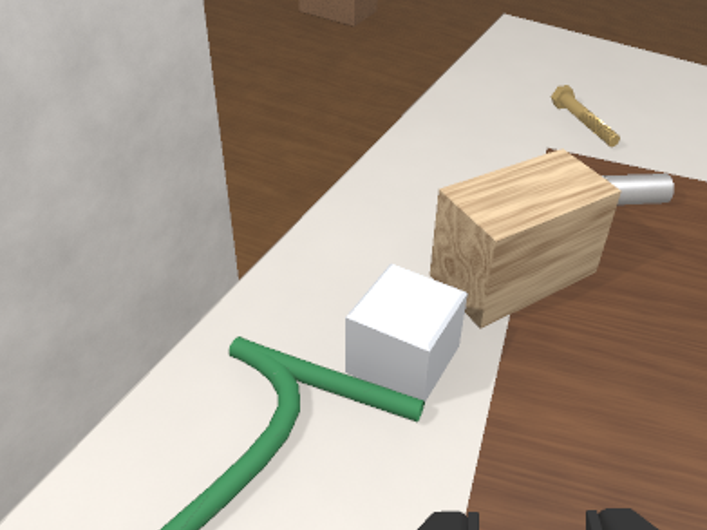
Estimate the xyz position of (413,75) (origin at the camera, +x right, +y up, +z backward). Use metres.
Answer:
(0.164, 0.498, -1.720)

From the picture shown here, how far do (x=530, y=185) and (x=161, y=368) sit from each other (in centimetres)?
13.9

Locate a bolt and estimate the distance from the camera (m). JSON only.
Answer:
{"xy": [584, 116], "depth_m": 0.350}

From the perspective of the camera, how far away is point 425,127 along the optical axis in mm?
352

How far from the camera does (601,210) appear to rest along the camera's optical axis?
23.9 centimetres

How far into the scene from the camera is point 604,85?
15.63 inches

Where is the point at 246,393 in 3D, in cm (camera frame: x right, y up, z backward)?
(-3.1, -4.0, -22.7)

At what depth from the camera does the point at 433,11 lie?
2056 millimetres

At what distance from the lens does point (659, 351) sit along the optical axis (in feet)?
0.767

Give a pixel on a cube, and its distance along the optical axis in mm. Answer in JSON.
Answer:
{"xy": [404, 331], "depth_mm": 206}

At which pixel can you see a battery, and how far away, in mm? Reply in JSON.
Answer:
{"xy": [642, 189], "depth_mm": 292}

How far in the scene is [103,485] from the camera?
205 millimetres

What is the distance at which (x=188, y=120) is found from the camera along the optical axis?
669mm

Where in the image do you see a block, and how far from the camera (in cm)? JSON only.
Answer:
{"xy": [521, 232], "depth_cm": 22.0}

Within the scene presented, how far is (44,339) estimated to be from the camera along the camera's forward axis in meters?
0.611
